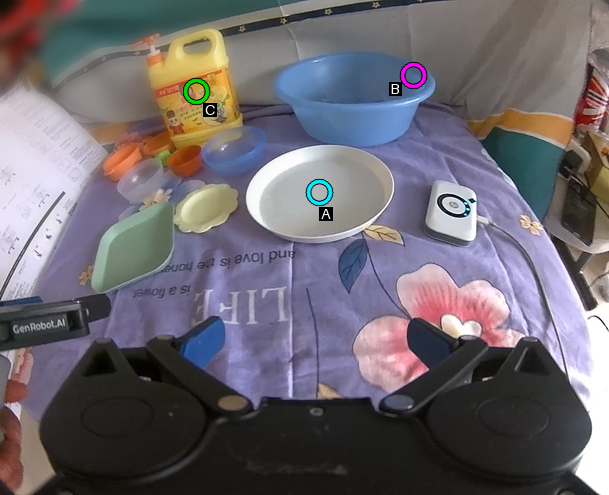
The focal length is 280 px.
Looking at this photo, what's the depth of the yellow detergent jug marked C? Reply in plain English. About 39.9cm.
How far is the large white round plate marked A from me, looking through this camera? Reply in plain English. About 36.3cm.
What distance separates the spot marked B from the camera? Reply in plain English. Looks like 41.5cm.
